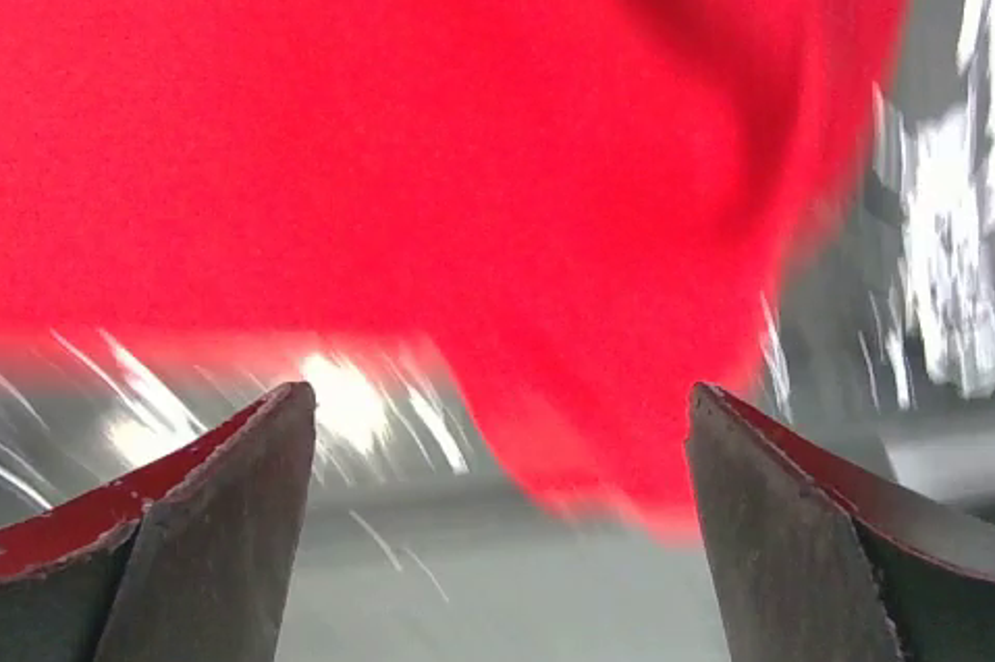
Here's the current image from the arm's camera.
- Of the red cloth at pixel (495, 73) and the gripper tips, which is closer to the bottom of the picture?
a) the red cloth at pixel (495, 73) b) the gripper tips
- b) the gripper tips
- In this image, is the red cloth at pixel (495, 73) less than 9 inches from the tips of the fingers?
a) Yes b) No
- a) Yes
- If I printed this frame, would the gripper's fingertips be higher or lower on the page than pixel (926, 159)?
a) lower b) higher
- a) lower
